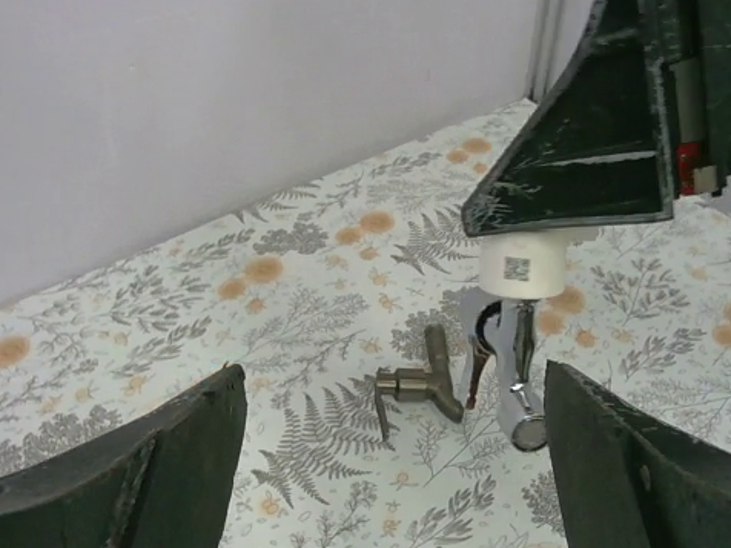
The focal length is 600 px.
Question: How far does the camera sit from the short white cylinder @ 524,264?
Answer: around 25 centimeters

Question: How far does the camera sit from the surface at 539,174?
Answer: around 23 centimeters

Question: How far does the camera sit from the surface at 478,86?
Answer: around 89 centimeters

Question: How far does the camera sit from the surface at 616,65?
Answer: around 20 centimeters

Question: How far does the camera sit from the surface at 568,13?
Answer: around 86 centimeters

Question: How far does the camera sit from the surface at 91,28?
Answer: around 56 centimeters

